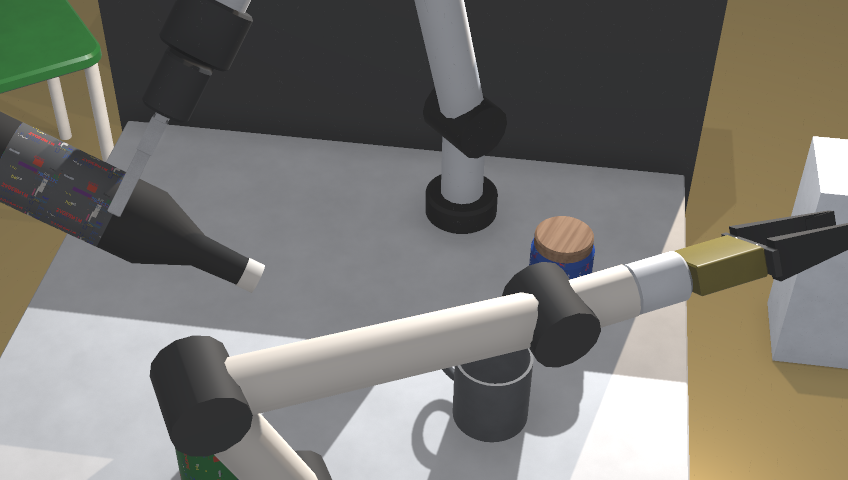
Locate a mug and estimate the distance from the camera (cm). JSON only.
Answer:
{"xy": [492, 402], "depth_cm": 121.5}

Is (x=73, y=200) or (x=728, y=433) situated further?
(x=728, y=433)

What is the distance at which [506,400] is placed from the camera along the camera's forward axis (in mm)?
1216

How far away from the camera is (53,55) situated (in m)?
2.446

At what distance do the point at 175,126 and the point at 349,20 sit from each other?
300mm

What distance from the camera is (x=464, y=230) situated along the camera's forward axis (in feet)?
4.861

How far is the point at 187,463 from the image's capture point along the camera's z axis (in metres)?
1.166

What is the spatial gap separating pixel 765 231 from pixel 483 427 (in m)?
0.344

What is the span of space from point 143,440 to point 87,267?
0.899 ft

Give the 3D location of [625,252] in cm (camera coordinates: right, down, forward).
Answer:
(23.7, 1.5, 147.0)

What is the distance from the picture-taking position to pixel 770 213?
282.5 centimetres

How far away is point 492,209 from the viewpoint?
148.5 centimetres

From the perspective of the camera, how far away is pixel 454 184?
1461 millimetres

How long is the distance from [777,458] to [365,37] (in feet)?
4.113

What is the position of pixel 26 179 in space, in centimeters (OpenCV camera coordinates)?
(-36.0, -5.5, 113.2)

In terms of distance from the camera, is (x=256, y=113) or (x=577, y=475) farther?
(x=256, y=113)

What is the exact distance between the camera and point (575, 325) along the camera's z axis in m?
0.988

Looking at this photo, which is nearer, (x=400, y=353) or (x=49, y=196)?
(x=400, y=353)
